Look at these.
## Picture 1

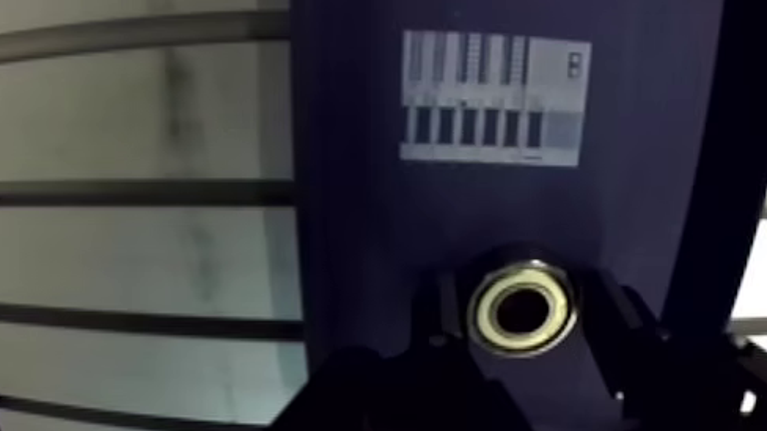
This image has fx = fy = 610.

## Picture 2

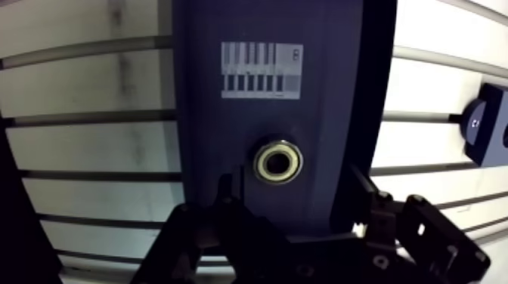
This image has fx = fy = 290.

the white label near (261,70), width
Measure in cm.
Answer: About 3.6 cm.
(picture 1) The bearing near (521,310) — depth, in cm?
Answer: About 18.2 cm.
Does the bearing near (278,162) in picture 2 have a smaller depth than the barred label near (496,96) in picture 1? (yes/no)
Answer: No.
